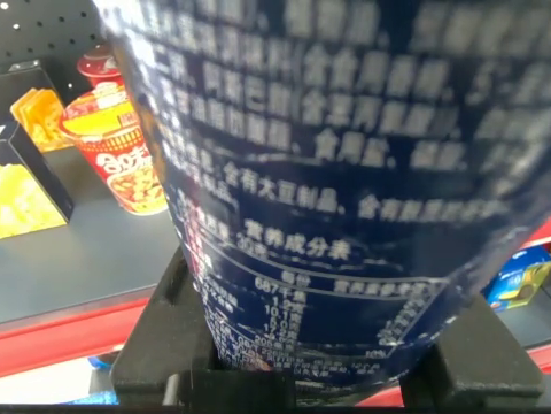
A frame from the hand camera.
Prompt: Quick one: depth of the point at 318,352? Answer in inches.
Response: 2.6 in.

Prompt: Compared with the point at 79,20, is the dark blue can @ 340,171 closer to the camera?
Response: Yes.

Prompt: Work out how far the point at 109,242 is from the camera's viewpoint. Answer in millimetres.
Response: 352 mm.

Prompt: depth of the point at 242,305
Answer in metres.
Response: 0.060 m.

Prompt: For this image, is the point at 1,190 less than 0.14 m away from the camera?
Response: No.

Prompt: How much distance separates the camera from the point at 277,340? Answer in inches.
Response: 2.6 in.

